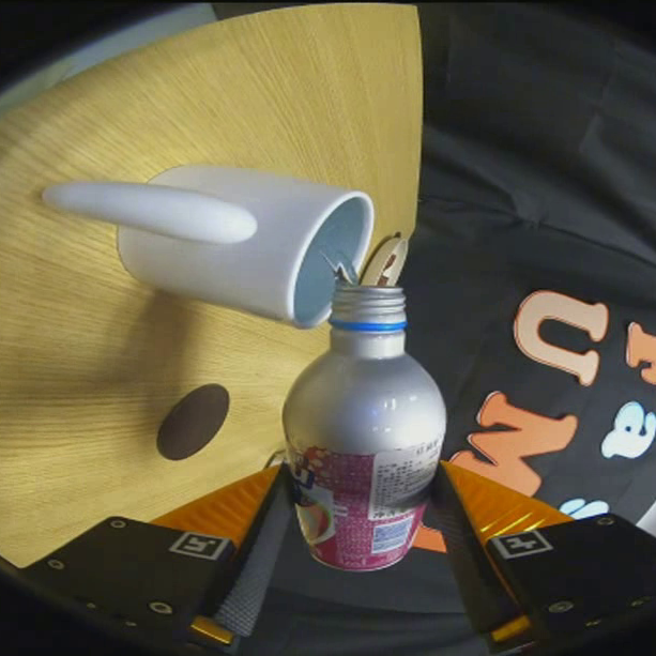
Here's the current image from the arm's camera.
> check: width of the bottle < 4cm? Return a boolean.
false
